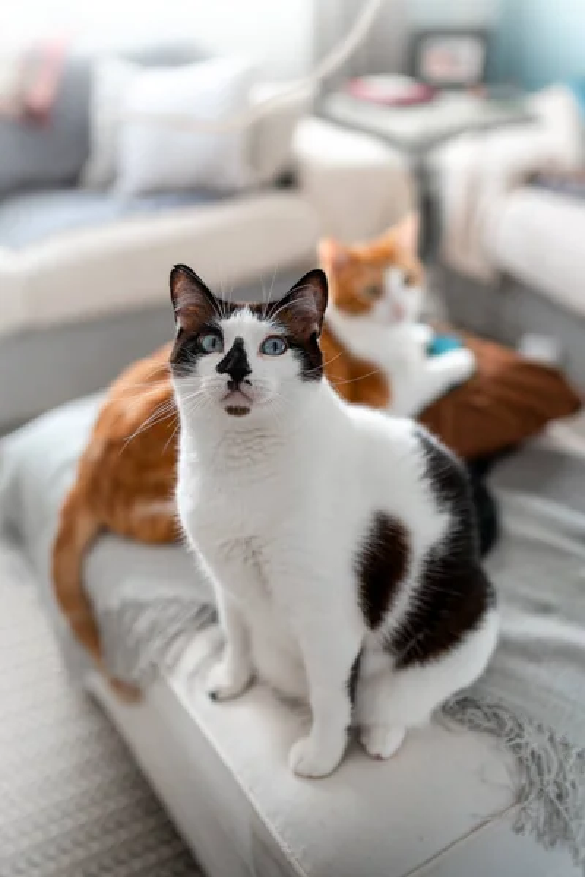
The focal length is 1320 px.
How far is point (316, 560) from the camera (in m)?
1.021
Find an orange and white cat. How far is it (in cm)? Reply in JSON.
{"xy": [149, 409], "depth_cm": 126.2}
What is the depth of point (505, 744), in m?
1.090
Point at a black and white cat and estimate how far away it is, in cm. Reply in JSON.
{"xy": [321, 529], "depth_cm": 102.1}
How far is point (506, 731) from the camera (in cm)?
109.9
